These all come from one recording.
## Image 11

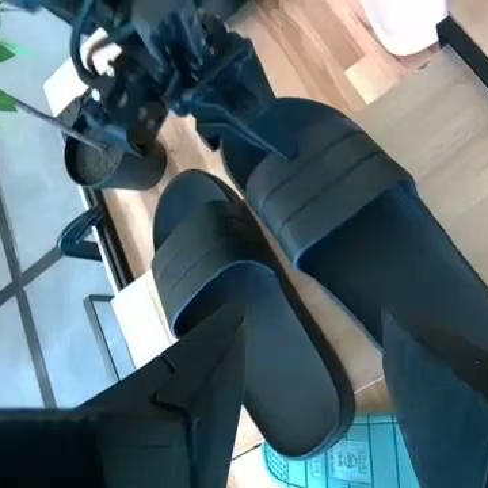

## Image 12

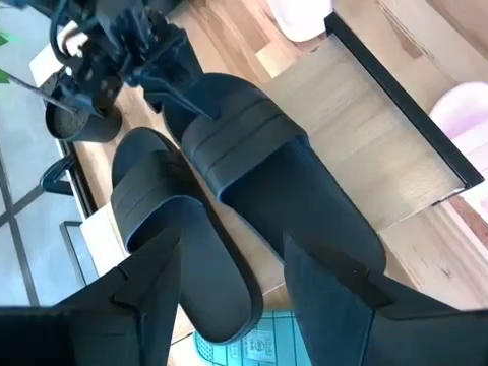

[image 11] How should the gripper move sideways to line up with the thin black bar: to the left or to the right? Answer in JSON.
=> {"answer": "right"}
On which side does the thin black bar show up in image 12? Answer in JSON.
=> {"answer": "right"}
